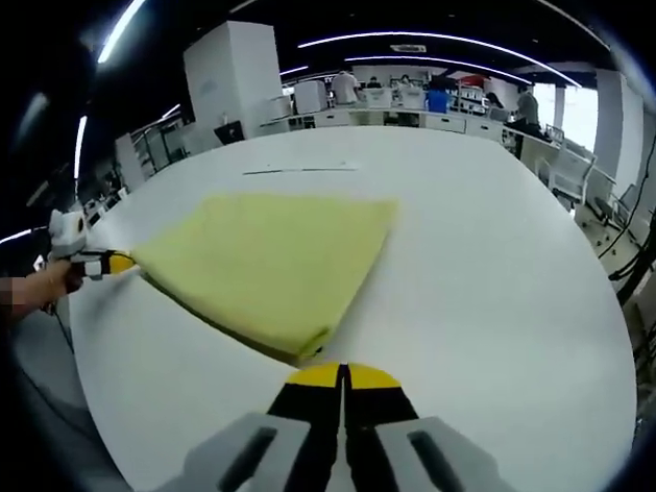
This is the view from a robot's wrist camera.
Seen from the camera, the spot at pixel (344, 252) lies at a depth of 8.3 inches.
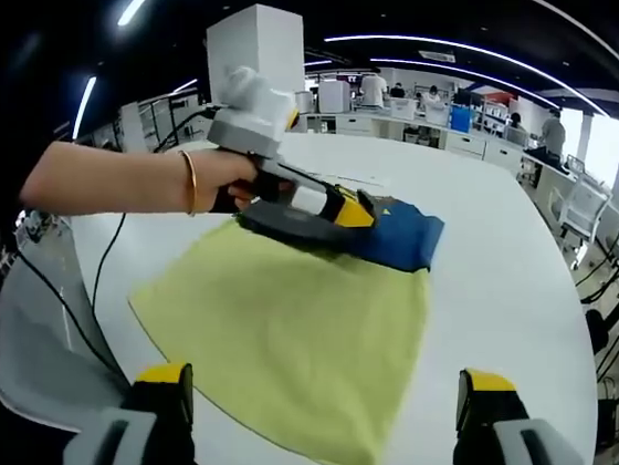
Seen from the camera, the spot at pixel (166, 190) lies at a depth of 6.2 inches.
